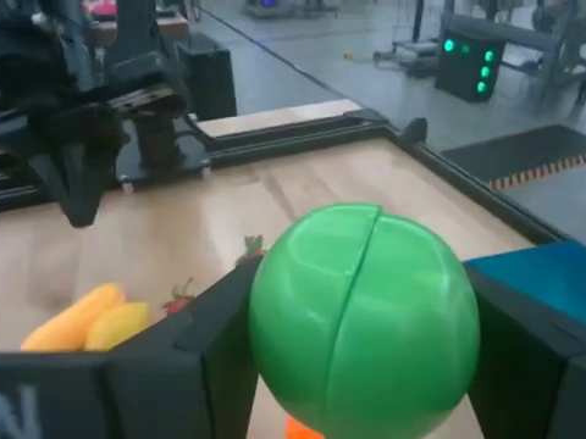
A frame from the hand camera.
**Question:** What's the difference between how far pixel (4,218) is and how far the round green toy fruit at (364,323) is from the camera? (in inches)
**Answer:** 17.4

**Question:** What's the additional depth of pixel (244,88) compared with pixel (564,289)? (in inches)
**Answer:** 115.4

**Question:** Which of pixel (338,193) and pixel (366,296) is at the greater distance from the camera?
**Answer:** pixel (338,193)

**Question:** Which one is more distant from the lens: pixel (92,262) or pixel (485,301)?
**Answer:** pixel (92,262)

**Question:** Tell me how far it is between pixel (366,296) and pixel (244,88). (in inches)
**Answer:** 134.3

**Question:** Measure the round green toy fruit at (364,323) to pixel (4,218), straight line. (in inches)
**Answer:** 22.9

